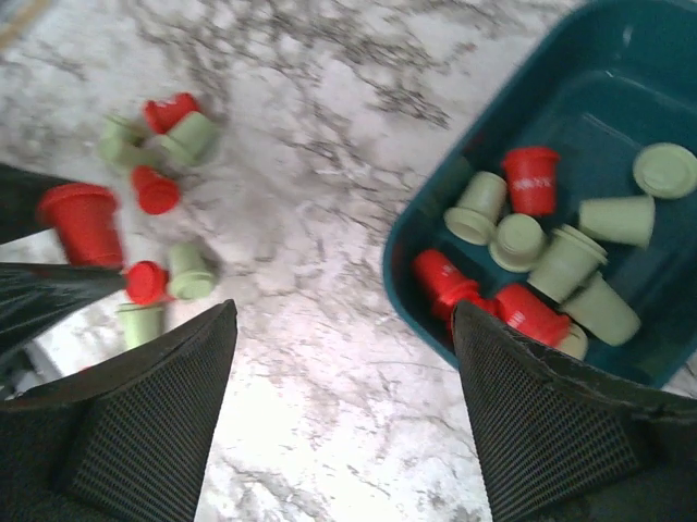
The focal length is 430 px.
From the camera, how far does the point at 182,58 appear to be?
0.421 m

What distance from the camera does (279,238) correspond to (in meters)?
0.357

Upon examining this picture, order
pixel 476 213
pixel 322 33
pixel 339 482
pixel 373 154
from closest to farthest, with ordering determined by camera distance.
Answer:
pixel 476 213, pixel 339 482, pixel 373 154, pixel 322 33

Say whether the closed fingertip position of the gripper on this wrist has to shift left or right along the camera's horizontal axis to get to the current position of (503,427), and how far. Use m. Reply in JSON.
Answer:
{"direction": "right", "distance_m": 0.041}

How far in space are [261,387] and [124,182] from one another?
0.245 m

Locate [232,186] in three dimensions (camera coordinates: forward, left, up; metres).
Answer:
(0.379, 0.105, 0.068)

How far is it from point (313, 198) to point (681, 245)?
0.855 ft

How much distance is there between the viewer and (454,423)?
0.969 feet

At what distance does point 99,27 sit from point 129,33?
0.045 m

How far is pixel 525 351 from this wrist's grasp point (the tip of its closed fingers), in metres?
0.069

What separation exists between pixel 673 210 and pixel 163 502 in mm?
323

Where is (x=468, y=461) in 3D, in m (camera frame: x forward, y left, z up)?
(0.289, -0.080, -0.135)

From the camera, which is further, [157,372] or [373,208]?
[373,208]

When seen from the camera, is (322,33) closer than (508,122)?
No

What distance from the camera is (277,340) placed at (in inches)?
13.48

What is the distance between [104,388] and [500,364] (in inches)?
3.29

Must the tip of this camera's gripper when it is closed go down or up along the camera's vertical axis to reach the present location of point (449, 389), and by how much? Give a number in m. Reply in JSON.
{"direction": "down", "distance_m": 0.071}

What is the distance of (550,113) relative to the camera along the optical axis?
30.6cm

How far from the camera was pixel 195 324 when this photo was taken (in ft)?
0.386

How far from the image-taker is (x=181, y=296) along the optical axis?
0.349 metres

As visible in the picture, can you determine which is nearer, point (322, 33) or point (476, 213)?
point (476, 213)

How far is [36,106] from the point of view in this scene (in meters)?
0.470

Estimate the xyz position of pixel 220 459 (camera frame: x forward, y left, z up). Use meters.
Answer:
(0.339, 0.104, -0.157)

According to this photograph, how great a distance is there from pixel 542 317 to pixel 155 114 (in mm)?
355

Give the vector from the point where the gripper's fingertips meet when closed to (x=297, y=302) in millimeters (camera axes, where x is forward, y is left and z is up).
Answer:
(194, 37, -14)

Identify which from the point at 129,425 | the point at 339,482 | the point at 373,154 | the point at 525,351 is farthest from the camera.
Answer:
the point at 373,154

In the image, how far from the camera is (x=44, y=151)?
0.454 meters
